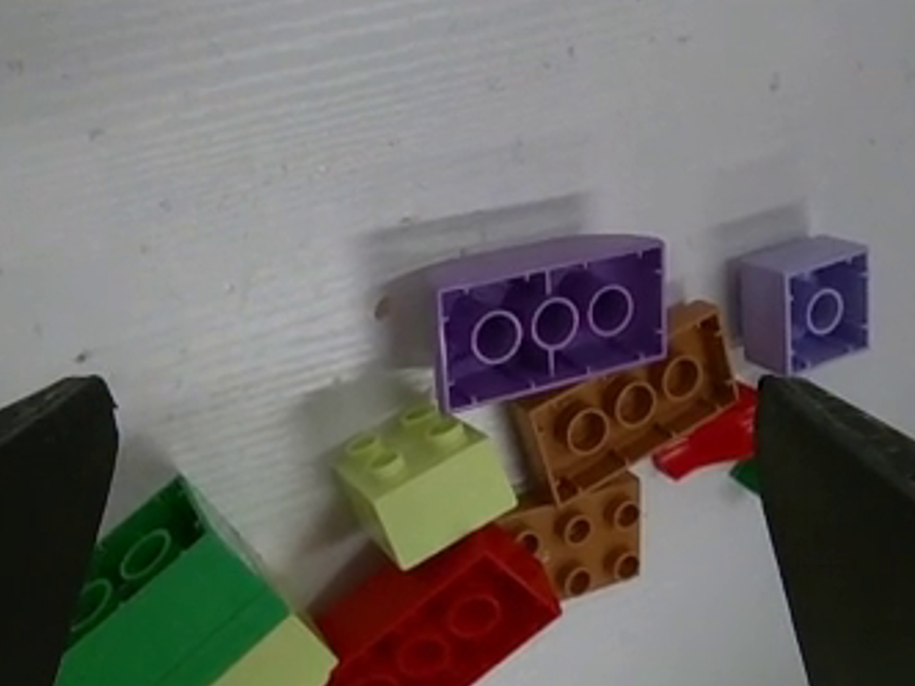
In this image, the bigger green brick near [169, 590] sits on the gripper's left.
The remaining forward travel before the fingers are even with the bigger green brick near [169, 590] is 9 mm.
